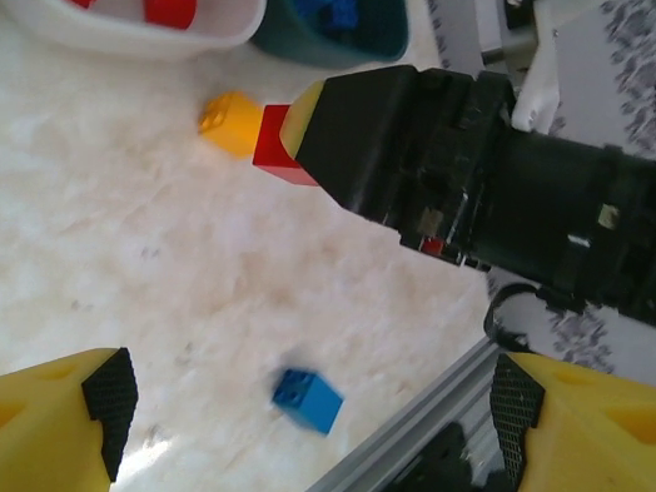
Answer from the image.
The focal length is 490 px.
I'm curious, is the small blue brick at pixel (306, 397) wider than 12 cm? Write 1 for yes and 0 for no.

0

Moving the small blue brick at pixel (306, 397) toward the yellow brick at pixel (230, 122): up or down, as seen in the picture?

Up

